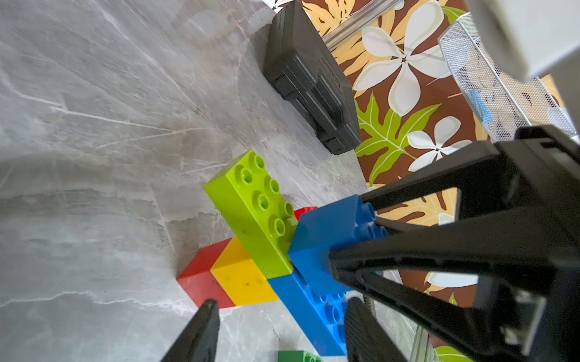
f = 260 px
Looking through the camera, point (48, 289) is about 0.131 m away.
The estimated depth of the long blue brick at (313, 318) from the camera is 0.154 m.
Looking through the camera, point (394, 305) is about 0.119 m away.
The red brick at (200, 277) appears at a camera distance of 0.174 m.
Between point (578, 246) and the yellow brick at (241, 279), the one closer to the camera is point (578, 246).
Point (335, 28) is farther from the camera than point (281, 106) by 0.305 m.
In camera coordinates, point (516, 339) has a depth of 0.095 m.
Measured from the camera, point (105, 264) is 0.155 m away.
